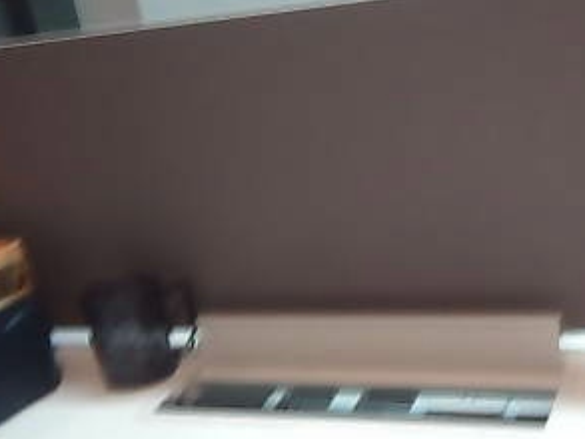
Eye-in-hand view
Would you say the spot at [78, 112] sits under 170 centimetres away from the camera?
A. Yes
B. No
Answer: A.
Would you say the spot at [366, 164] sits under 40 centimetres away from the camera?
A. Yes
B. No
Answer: B.
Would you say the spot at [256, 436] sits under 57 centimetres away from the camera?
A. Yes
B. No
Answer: B.
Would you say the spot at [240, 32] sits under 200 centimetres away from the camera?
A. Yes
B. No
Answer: A.
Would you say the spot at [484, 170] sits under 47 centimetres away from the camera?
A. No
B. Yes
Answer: A.
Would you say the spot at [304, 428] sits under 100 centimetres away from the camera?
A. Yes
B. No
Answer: A.
